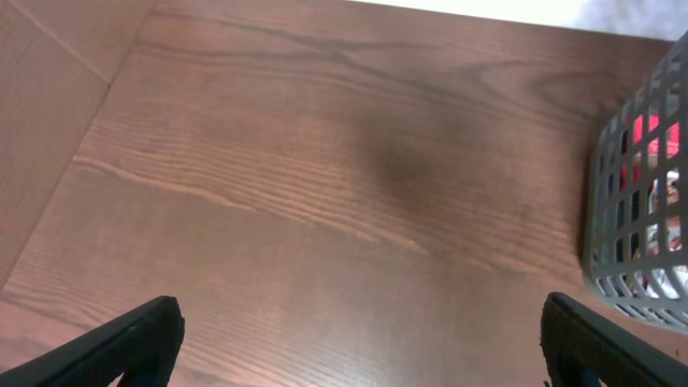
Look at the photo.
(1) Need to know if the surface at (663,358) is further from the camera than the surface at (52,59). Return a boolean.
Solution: false
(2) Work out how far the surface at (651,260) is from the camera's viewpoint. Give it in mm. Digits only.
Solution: 243
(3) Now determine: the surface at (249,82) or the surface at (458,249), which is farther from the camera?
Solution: surface at (249,82)
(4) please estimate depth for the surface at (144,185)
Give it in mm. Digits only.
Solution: 477
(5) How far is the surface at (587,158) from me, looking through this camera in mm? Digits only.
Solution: 419
